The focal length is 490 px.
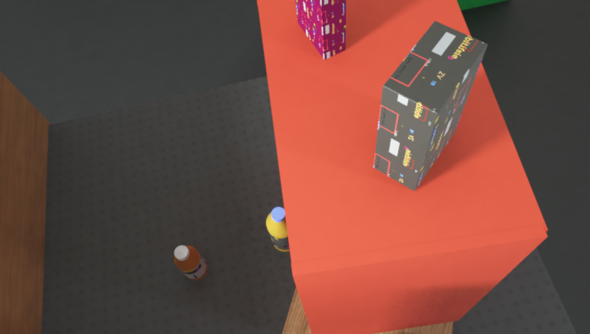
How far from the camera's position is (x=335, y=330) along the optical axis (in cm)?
96.6

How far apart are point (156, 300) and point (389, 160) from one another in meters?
0.75

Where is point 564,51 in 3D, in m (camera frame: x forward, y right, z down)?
(2.293, 1.254, -0.536)

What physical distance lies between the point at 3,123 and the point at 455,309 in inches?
42.53

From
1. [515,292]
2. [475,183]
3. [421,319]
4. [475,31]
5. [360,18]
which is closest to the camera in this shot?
[475,183]

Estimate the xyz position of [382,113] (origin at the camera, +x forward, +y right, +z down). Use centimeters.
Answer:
(54.0, 9.5, -5.9)

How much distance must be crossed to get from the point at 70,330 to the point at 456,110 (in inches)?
38.66

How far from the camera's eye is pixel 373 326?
979 millimetres

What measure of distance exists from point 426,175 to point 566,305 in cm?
146.8

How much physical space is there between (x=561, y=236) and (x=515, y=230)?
1506 mm

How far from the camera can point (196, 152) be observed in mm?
1309

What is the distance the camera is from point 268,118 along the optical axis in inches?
52.73

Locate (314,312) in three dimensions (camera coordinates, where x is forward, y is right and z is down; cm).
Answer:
(79.2, 3.1, 23.3)

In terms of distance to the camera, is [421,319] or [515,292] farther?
[515,292]

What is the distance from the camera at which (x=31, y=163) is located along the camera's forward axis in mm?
1252

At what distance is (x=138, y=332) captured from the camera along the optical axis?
110.1 cm

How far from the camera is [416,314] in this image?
92.5cm

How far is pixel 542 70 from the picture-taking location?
2256mm

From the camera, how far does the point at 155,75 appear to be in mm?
2438

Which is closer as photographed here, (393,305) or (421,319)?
(393,305)

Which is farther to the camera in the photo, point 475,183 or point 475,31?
point 475,31

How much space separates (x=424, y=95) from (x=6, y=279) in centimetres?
96.2

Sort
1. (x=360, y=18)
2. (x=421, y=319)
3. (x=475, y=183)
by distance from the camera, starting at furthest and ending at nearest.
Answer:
(x=421, y=319) → (x=360, y=18) → (x=475, y=183)
